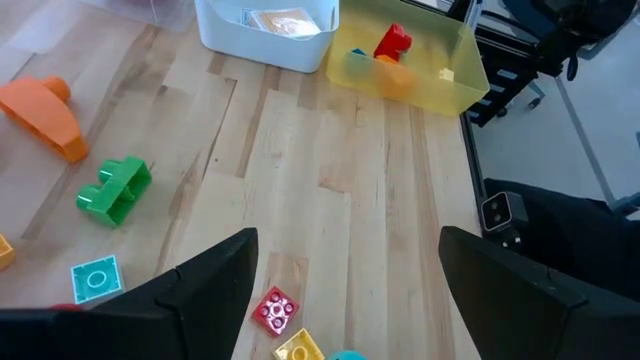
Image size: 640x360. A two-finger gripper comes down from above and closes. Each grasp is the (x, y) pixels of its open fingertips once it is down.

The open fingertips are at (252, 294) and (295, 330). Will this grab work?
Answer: Yes

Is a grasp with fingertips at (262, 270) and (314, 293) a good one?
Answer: No

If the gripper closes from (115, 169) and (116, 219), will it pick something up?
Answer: No

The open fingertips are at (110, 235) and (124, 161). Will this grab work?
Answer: Yes

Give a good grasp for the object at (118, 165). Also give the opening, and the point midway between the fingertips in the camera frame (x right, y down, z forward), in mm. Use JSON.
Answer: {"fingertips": [[88, 182], [143, 203]], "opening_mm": 57, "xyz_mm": [-206, 11, 320]}

